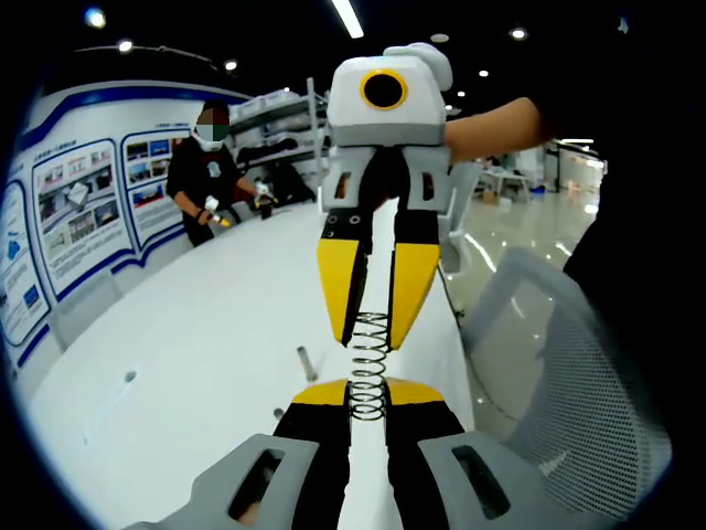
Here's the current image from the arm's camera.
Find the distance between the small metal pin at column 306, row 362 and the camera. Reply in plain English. Along the camera's viewing axis, the small metal pin at column 306, row 362 is 0.281 m out.
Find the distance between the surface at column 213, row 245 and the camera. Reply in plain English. Along the camera's viewing axis, the surface at column 213, row 245 is 1.032 m out.
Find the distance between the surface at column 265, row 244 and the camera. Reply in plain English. Along the camera's viewing axis, the surface at column 265, row 244 is 0.898 m out.
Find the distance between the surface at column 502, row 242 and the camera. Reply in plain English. Along the camera's viewing axis, the surface at column 502, row 242 is 2.233 m out.
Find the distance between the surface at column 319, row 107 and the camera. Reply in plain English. Along the camera's viewing axis, the surface at column 319, row 107 is 2.237 m out.
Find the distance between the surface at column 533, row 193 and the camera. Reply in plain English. Along the camera's viewing axis, the surface at column 533, row 193 is 4.091 m out.
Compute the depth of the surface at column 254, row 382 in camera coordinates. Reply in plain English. Measured from the camera, the surface at column 254, row 382 is 0.295 m away.
